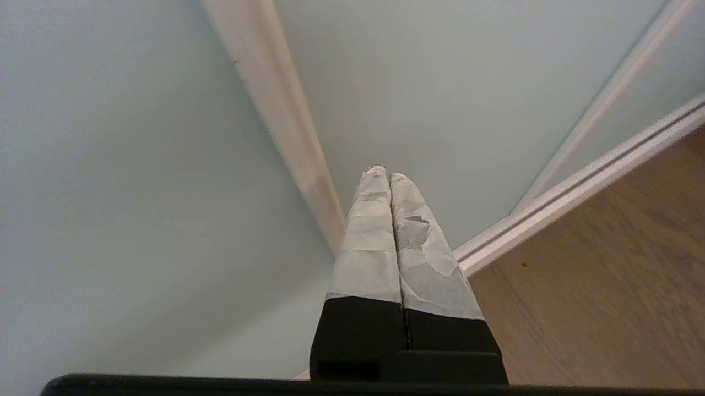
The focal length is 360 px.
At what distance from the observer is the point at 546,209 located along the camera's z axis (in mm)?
642

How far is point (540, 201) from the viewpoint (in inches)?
24.92

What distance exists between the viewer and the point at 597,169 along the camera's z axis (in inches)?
25.30
